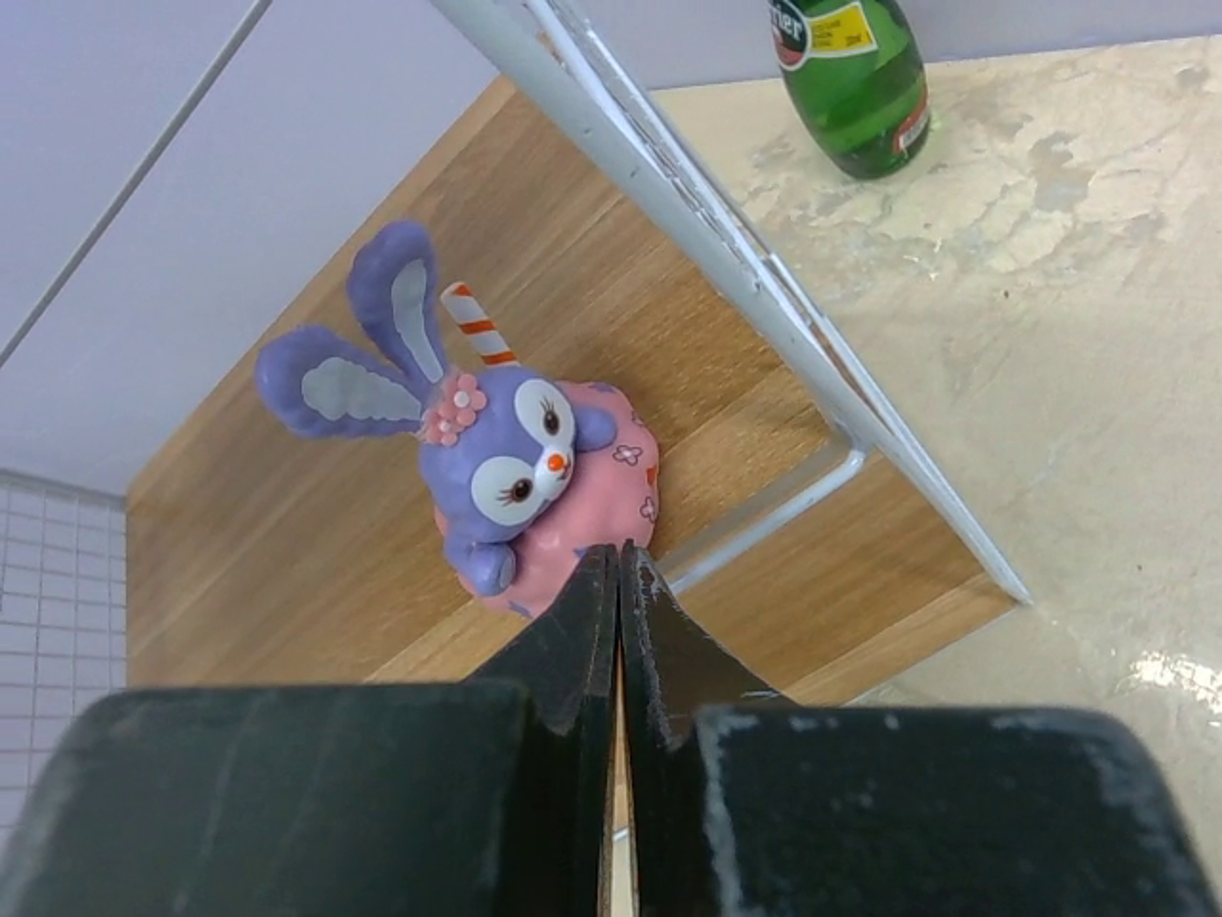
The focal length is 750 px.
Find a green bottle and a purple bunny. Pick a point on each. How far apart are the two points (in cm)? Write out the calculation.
Green bottle: at (850, 58), depth: about 37.5 cm
Purple bunny: at (499, 430), depth: about 13.4 cm
Difference across the image: about 24.2 cm
Depth difference = 37.5 - 13.4 = 24.1 cm
Total distance = sqrt(difference across the image^2 + depth difference^2) = sqrt(24.2^2 + 24.1^2) = 34.2 cm
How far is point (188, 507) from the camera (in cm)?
30.8
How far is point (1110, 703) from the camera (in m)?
0.321
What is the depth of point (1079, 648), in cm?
33.3
